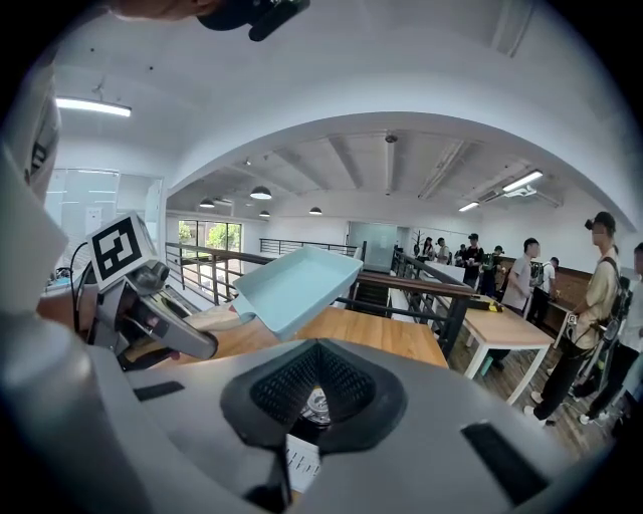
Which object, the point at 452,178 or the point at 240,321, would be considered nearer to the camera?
the point at 240,321

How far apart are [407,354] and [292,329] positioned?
619 mm

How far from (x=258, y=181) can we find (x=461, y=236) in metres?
8.194

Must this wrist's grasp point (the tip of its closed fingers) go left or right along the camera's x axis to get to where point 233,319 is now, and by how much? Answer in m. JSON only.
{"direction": "left", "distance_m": 0.111}

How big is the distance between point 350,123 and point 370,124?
0.512 ft

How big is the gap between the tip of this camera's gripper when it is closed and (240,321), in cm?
13.7

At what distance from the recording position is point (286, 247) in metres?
6.696

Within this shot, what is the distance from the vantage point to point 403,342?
0.622 metres

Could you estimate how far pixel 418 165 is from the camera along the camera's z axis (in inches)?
132.34

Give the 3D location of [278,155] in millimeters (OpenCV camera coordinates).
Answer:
(-1106, -2762, 3375)

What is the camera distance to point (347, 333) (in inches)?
27.35

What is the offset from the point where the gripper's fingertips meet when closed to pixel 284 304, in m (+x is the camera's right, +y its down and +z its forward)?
(-0.056, 0.022, 0.145)

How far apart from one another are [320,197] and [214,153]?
5155 mm

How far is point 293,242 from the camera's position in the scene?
6.685 m

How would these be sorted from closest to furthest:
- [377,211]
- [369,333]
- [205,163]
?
[369,333]
[205,163]
[377,211]

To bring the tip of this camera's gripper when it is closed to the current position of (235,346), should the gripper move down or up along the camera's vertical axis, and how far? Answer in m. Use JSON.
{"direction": "down", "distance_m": 0.295}

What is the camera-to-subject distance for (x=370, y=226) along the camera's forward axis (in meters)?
6.168

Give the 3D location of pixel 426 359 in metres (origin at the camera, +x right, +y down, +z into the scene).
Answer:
(0.444, 0.417, 0.497)

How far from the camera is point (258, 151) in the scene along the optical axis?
1359 mm

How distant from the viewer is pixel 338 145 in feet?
10.469

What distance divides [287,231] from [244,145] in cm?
563.1

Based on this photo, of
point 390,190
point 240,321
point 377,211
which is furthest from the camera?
point 377,211

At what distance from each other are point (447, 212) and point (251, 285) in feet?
23.771

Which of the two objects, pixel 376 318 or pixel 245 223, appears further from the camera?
pixel 245 223

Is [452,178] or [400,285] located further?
[452,178]

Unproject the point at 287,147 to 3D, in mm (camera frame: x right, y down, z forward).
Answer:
(-879, -2994, 3355)

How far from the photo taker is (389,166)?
140.80 inches
